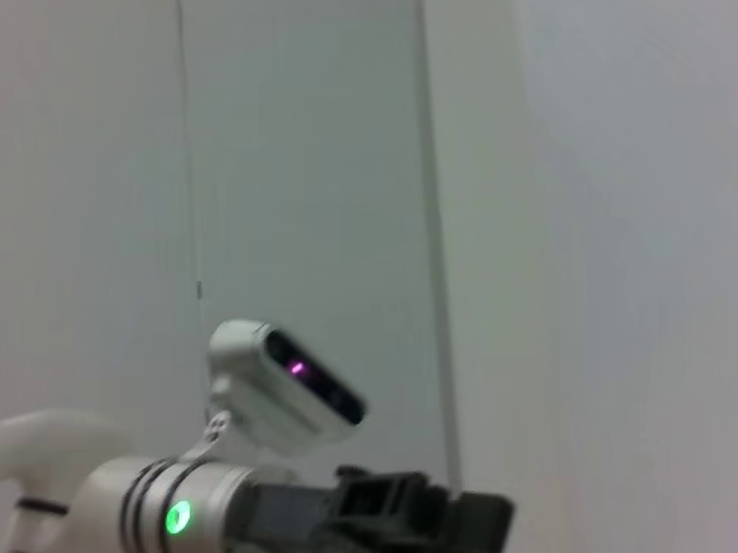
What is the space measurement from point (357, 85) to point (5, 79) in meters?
0.516

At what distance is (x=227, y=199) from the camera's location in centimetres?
135.3

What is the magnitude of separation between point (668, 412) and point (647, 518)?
0.100 metres

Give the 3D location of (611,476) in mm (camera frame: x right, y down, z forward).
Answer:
(207, 170, 798)

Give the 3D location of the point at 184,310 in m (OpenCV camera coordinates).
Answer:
(-0.272, 0.050, 1.351)

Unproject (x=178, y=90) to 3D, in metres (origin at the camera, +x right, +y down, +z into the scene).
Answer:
(-0.281, -0.275, 1.351)

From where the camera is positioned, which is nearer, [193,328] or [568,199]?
[568,199]

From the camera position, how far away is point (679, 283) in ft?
2.218

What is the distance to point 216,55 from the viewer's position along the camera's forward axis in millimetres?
1351

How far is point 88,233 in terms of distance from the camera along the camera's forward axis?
1.347 meters

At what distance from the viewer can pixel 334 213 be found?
135.0 centimetres

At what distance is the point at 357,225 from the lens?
1.350 metres

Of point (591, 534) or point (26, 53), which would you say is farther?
point (26, 53)

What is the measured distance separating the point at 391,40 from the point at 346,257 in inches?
12.81

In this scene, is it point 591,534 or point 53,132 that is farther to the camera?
point 53,132

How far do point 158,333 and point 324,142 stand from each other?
1.224 ft

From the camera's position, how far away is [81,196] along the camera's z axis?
1348 millimetres

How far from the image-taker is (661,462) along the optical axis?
72.1 cm

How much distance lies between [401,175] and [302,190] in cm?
14.7

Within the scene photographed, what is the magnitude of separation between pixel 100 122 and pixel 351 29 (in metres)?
0.393

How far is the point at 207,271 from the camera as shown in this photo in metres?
1.352
